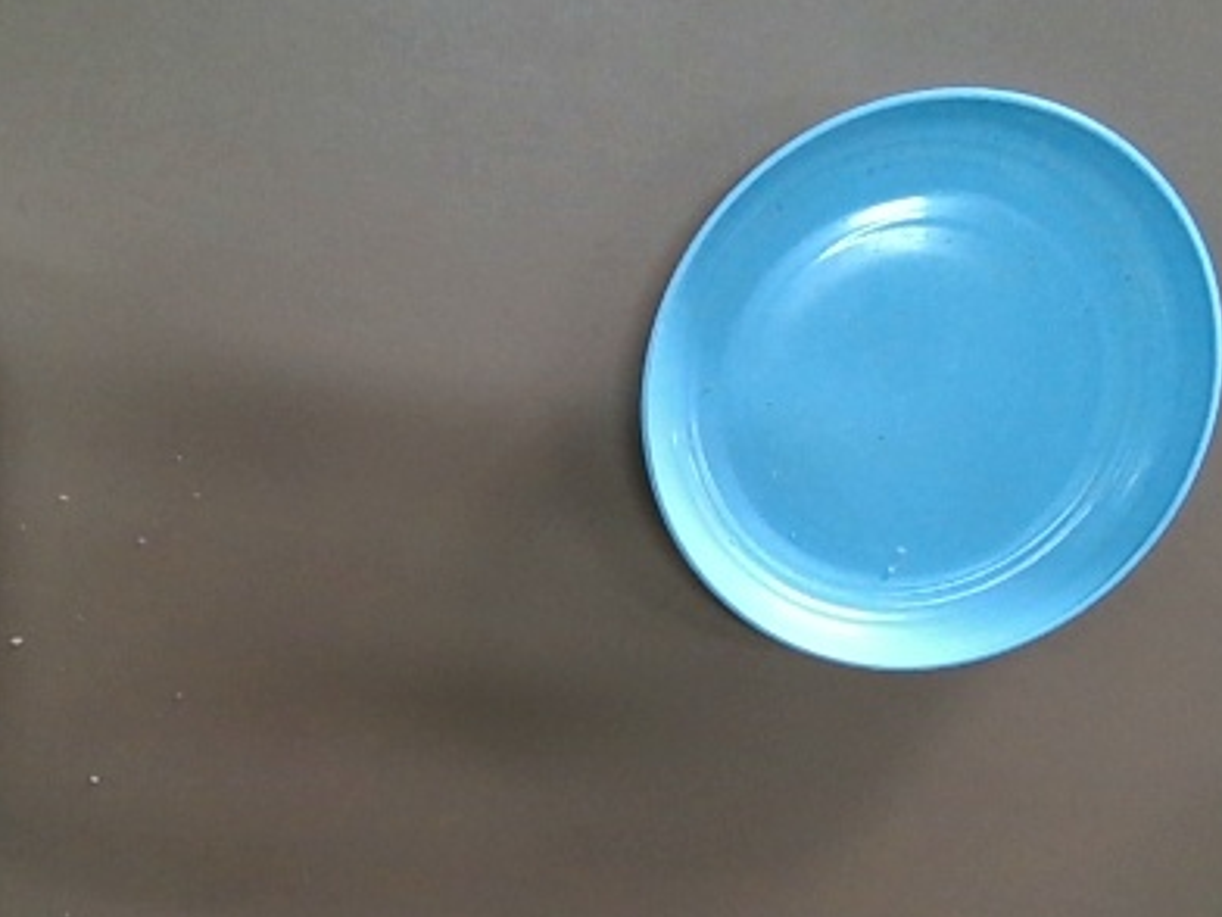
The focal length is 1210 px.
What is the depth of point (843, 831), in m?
0.50
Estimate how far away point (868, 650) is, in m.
0.45
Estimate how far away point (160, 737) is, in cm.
48.5
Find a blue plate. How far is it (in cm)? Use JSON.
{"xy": [936, 375], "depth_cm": 42.9}
